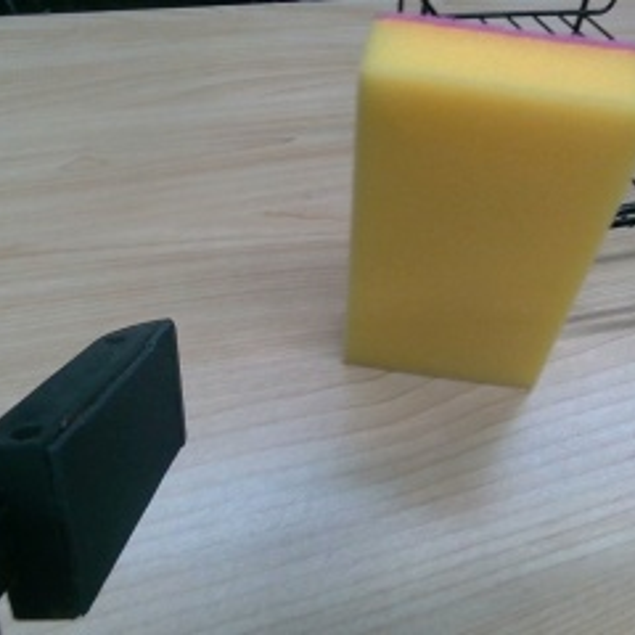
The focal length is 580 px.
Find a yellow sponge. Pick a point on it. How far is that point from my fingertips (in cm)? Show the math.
Where the fingertips would meet: at (409, 356), depth ≈ 11.4 cm
Yellow sponge: at (506, 115), depth ≈ 13.2 cm
Ahead = object depth − fingertip depth = 13.2 − 11.4 = 1.8 cm
Right of the fingertips ≈ 2.4 cm
Down from the fingertips ≈ -5.4 cm
Distance = √(ahead² + right² + down²) = √(1.8² + 2.4² + (-5.4)²) = 6.2 cm
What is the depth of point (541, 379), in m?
0.212
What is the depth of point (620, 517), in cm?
17.9
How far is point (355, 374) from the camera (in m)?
0.209
